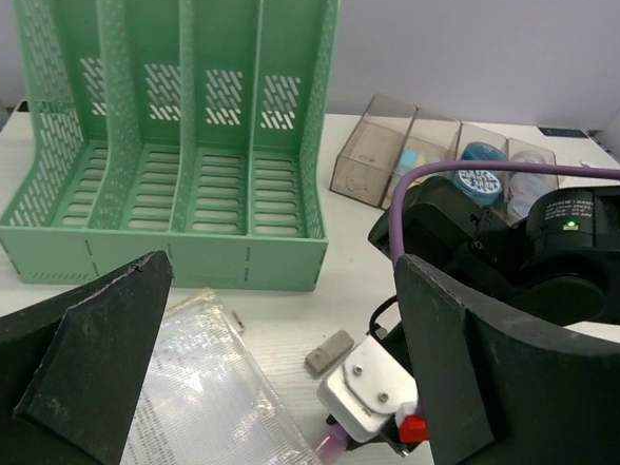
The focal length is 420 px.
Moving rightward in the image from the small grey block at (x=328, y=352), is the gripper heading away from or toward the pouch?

Away from.

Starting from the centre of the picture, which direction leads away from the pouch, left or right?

Right.

